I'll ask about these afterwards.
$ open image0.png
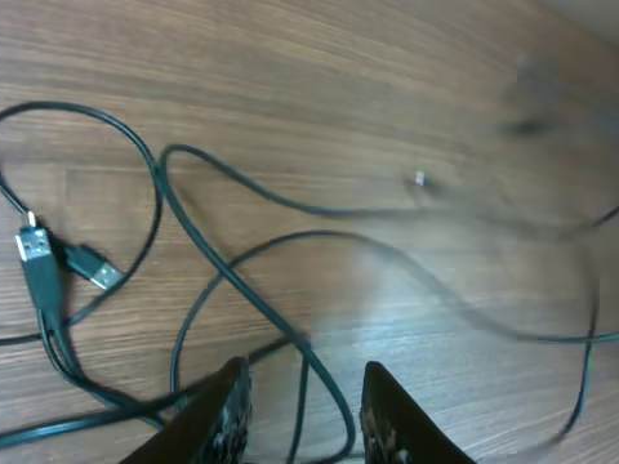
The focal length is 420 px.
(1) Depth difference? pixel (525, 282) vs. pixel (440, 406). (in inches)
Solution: 3.6 inches
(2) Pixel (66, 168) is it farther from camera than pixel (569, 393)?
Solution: no
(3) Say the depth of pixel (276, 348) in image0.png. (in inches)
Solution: 11.1 inches
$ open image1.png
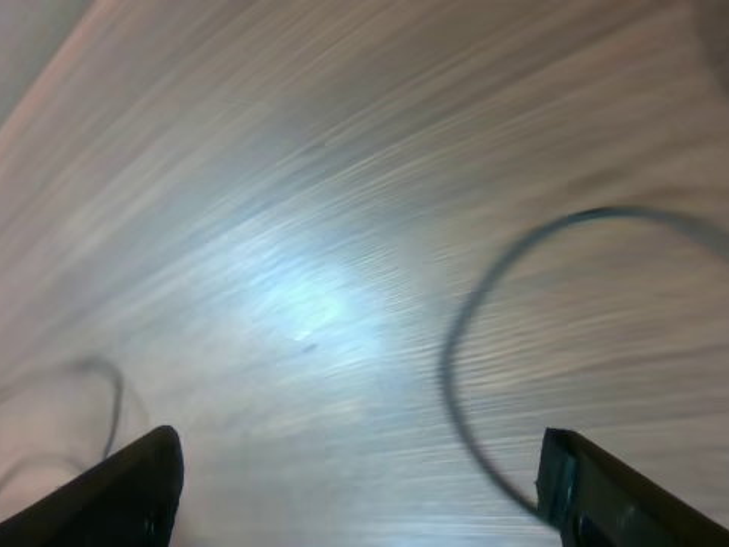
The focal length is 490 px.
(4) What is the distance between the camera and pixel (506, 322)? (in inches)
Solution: 10.0 inches
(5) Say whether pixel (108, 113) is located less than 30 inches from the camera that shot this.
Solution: yes
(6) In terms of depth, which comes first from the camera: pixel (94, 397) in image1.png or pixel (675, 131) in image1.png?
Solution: pixel (675, 131) in image1.png
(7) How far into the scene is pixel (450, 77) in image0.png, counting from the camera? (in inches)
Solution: 16.8 inches
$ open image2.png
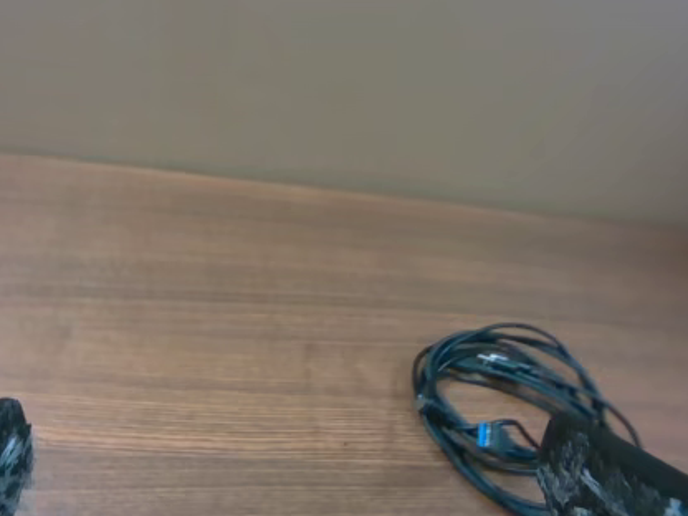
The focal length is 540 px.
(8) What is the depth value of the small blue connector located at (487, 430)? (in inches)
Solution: 13.4 inches
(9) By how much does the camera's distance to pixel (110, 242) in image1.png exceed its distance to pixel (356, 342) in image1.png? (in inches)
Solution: 4.9 inches
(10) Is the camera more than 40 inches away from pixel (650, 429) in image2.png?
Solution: no
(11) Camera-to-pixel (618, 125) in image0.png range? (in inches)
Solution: 24.8 inches
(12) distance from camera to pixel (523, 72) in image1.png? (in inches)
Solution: 9.3 inches
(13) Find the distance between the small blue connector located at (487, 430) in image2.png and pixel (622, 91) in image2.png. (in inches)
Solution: 19.6 inches
